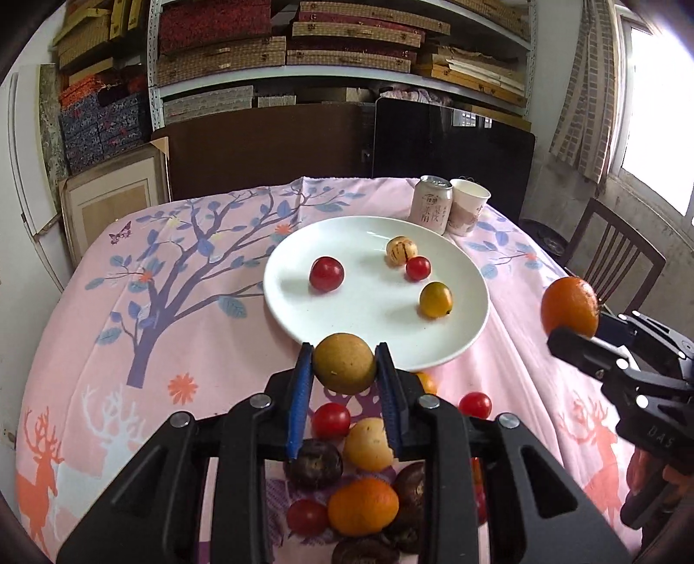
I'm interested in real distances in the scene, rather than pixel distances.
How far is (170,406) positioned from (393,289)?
273mm

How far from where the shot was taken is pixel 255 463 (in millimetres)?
53

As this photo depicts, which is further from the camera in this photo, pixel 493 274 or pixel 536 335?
pixel 493 274

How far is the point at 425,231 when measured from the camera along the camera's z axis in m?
0.37

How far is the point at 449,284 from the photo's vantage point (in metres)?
0.32

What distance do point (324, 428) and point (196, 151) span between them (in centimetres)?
110.3

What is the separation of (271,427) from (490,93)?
59.09 inches

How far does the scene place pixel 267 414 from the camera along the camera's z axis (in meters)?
0.07

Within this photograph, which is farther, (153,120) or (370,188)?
(153,120)

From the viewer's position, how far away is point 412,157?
3.326ft

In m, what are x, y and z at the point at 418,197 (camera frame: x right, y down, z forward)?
(0.117, -0.138, 0.389)

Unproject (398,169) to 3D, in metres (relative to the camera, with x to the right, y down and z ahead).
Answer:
(0.233, -0.495, 1.045)

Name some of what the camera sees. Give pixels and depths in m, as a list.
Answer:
- pink deer-print tablecloth [204,278]: 0.313 m
- yellow-brown fruit [344,363]: 0.104 m
- white plate [473,313]: 0.264 m

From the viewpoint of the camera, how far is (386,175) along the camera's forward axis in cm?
105.7

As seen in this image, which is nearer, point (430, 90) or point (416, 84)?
point (416, 84)

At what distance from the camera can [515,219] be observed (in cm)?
129.8

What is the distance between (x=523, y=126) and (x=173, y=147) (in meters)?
1.74

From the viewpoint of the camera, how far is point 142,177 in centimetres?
78.7
